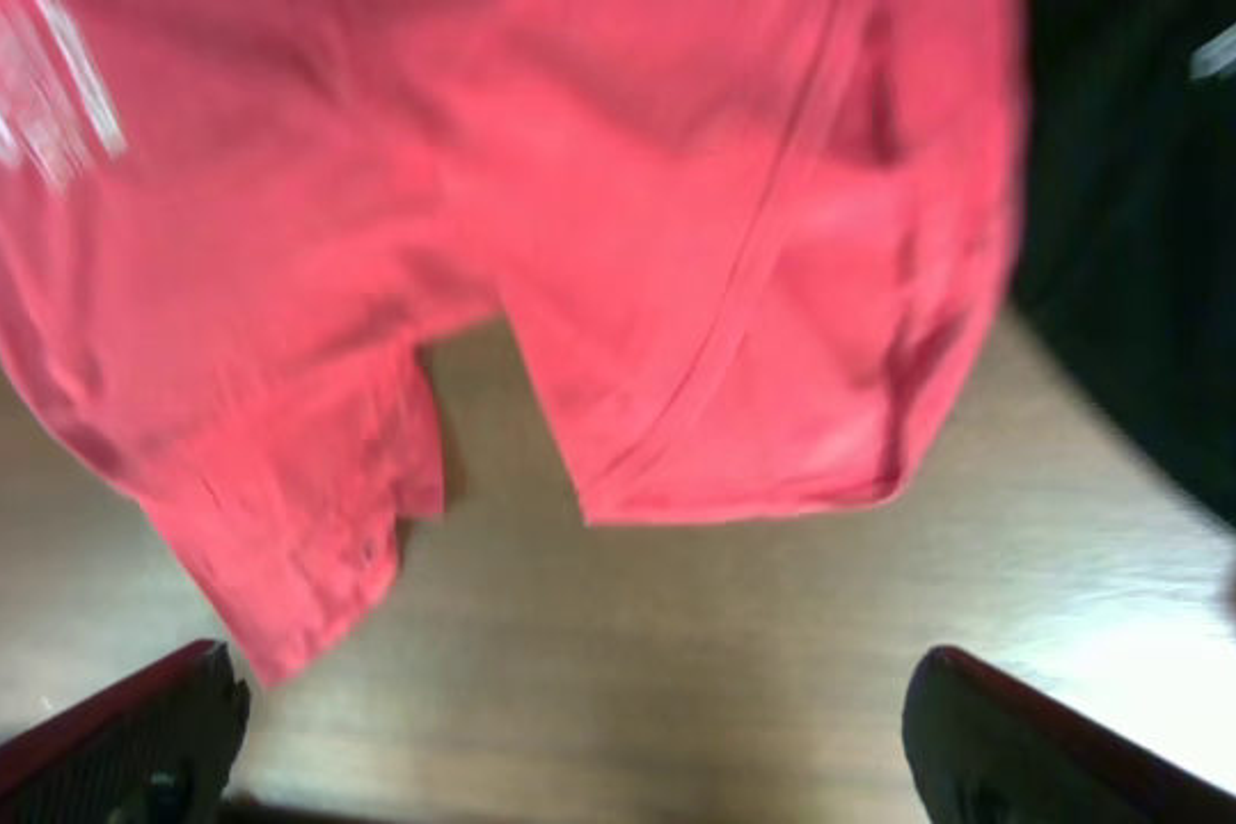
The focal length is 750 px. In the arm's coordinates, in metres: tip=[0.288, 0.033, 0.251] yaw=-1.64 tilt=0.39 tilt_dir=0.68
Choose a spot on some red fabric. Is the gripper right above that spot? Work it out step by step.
Red fabric: at (687, 179)
Spot straight below the gripper: (729, 408)
Error right in the picture: about -0.021 m
Error up in the picture: about 0.104 m
Picture right, in the arm's axes = (cos(yaw), sin(yaw)) = (cos(-1.64), sin(-1.64)) = (-0.069, -0.998)
Picture up, in the arm's axes = (-sin(yaw), cos(yaw)) = (0.998, -0.069)
Move = error right * picture right + error up * picture up = -0.021 * (-0.069, -0.998) + 0.104 * (0.998, -0.069) = (0.105, 0.014) m
New position = tip + move = (0.288, 0.033) + (0.105, 0.014) = (0.393, 0.047) m
Distance to move = sqrt(0.105^2 + 0.014^2) = 0.106 m
Lined up (within 0.02 m)? 0.106 >= 0.02, so no
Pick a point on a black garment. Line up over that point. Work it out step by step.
Black garment: at (1166, 243)
Spot straight below the gripper: (729, 408)
Error right in the picture: about 0.164 m
Error up in the picture: about 0.073 m
Picture right, in the arm's axes = (cos(yaw), sin(yaw)) = (cos(-1.64), sin(-1.64)) = (-0.069, -0.998)
Picture up, in the arm's axes = (-sin(yaw), cos(yaw)) = (0.998, -0.069)
Move = error right * picture right + error up * picture up = 0.164 * (-0.069, -0.998) + 0.073 * (0.998, -0.069) = (0.062, -0.169) m
New position = tip + move = (0.288, 0.033) + (0.062, -0.169) = (0.350, -0.136) m
Distance to move = sqrt(0.062^2 + (-0.169)^2) = 0.180 m
Already lined up (within 0.02 m)? 0.180 >= 0.02, so no
